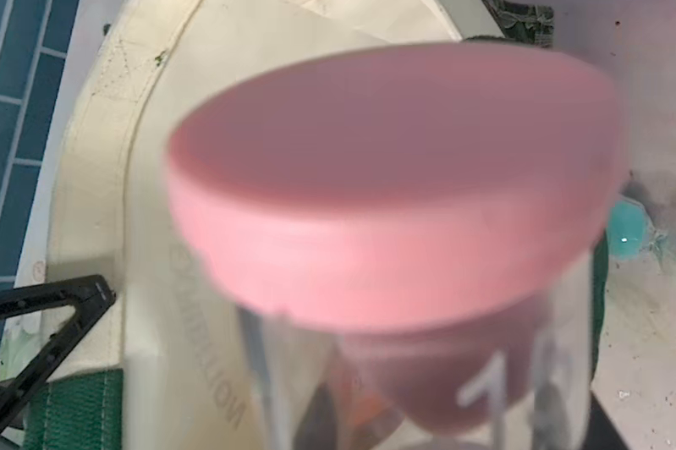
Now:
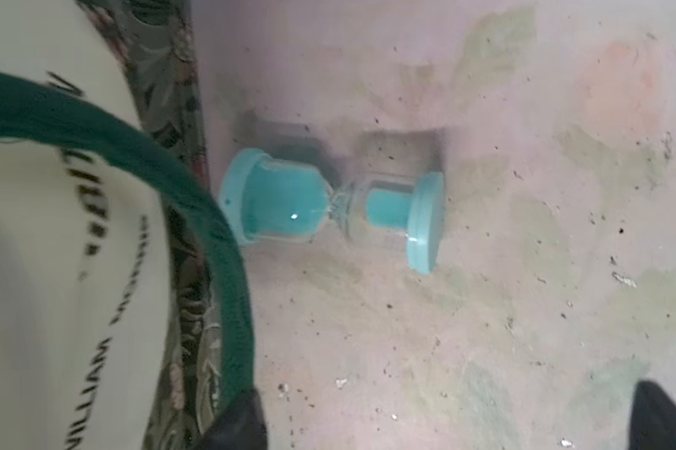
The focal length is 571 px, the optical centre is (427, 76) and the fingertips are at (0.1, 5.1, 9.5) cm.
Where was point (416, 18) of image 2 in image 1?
out of view
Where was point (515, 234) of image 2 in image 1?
out of view
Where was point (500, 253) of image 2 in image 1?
out of view
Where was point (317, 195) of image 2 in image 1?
[640, 229]
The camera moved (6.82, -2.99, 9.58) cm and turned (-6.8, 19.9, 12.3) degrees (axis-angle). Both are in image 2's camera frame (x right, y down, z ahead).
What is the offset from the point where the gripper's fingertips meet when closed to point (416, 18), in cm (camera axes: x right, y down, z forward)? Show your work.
Same point in image 1: out of view, so can't triangulate
Estimated depth ≈ 30.0 cm
Right of the camera = (x − centre x) × depth / focal length = (416 − 427) × 30.0 / 571 = -0.6 cm
Down from the camera = (y − centre y) × depth / focal length = (18 − 76) × 30.0 / 571 = -3.0 cm
Offset = (right, down, depth) − fingertips = (-0.6, -3.0, 30.0) − (0.1, 5.1, 9.5) = (-0.7, -8.1, 20.5) cm
Between the fingers? no
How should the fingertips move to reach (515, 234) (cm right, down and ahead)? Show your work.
Same point in image 1: out of view, so can't triangulate
Estimated depth ≈ 28.7 cm
Right of the camera ≈ 4.4 cm
Down from the camera ≈ 7.4 cm
Offset = (right, down, depth) − fingertips = (4.4, 7.4, 28.7) − (0.1, 5.1, 9.5) = (4.3, 2.3, 19.2) cm
Between the fingers? no
